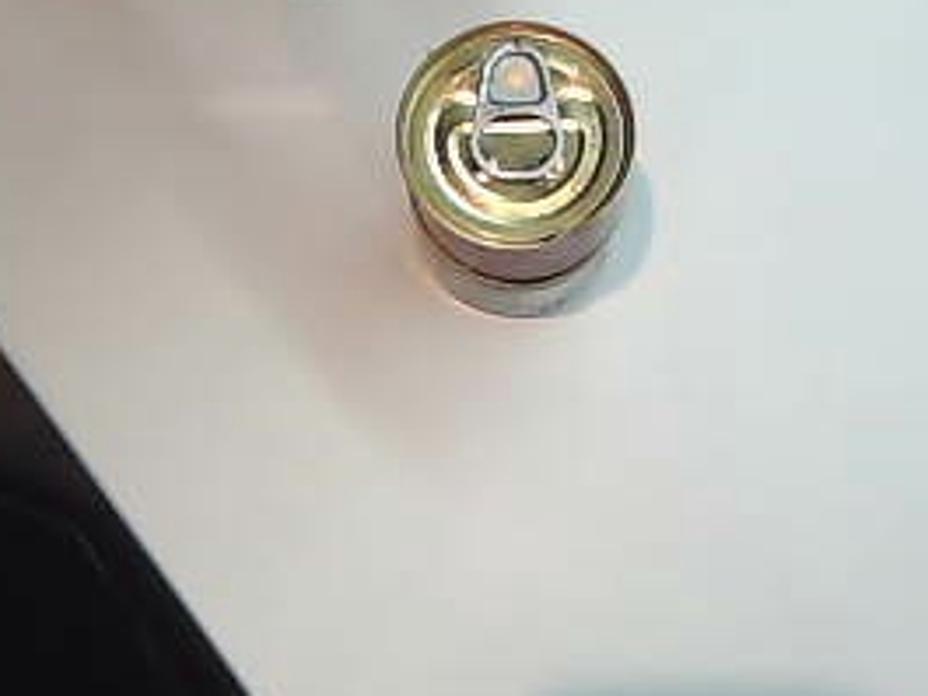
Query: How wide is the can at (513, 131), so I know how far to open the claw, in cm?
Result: 5.1
